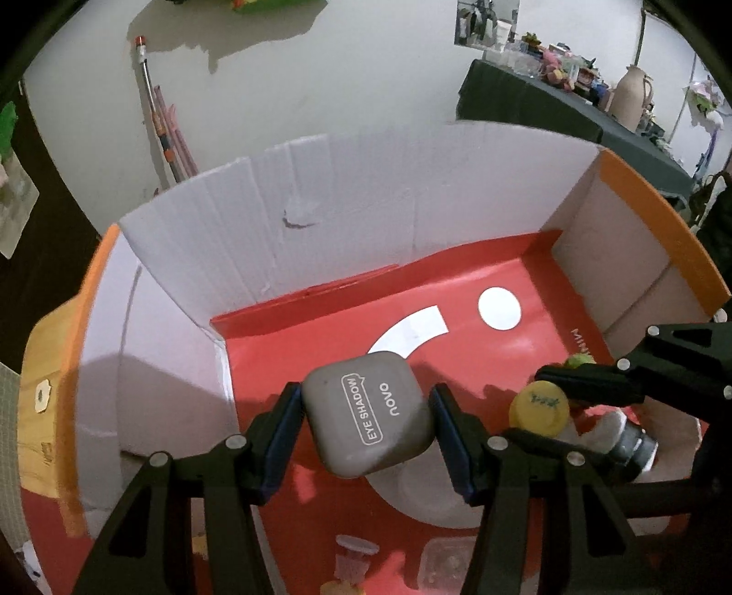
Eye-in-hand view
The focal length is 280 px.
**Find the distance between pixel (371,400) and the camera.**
It's roughly 4 inches from the lens.

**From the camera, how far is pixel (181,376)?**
The depth is 4 inches.

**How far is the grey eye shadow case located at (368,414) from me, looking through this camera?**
4 inches, roughly.

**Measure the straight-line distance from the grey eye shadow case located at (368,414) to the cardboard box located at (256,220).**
4 inches or so.

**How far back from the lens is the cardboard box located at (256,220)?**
Roughly 4 inches from the viewpoint.

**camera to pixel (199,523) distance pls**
It's about 3 inches away.

